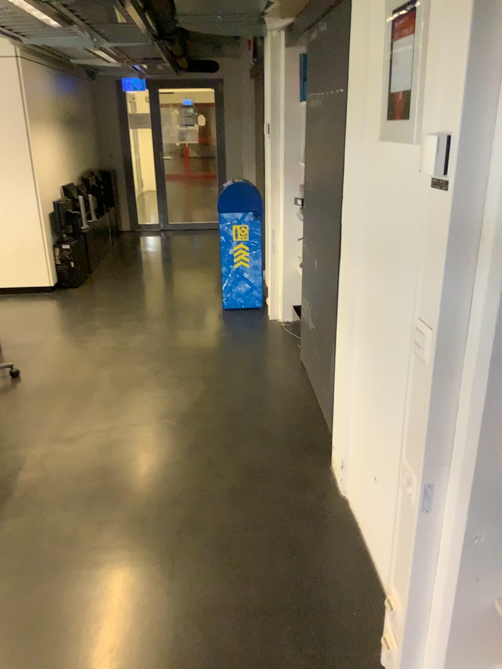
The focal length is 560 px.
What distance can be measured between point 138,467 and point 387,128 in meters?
1.87

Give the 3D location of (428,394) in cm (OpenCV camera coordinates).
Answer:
(41, 15, 127)

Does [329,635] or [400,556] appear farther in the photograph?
[329,635]

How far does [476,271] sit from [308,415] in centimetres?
211

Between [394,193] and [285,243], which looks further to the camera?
[285,243]

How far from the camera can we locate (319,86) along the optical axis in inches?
124

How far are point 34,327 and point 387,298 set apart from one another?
11.4 feet

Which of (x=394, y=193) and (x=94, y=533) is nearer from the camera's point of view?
(x=394, y=193)

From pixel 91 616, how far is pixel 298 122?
11.2 ft

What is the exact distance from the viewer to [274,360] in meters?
3.82

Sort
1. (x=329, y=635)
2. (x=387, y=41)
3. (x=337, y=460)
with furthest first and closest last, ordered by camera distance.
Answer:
(x=337, y=460) > (x=329, y=635) > (x=387, y=41)

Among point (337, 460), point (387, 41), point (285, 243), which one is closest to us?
point (387, 41)

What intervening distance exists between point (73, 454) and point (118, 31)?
9.22ft

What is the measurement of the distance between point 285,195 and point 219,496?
104 inches

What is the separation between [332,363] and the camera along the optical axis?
2693 millimetres

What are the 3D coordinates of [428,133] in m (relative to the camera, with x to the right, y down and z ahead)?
(0.42, -0.46, 1.32)

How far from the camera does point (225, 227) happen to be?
4.63m

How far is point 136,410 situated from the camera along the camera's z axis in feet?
10.5

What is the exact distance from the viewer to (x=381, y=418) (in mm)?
1858

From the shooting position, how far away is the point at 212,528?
2266 mm

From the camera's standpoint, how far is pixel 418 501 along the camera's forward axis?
134 centimetres

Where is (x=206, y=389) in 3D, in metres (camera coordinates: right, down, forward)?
(-0.27, 0.38, 3.43)

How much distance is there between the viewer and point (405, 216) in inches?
60.5
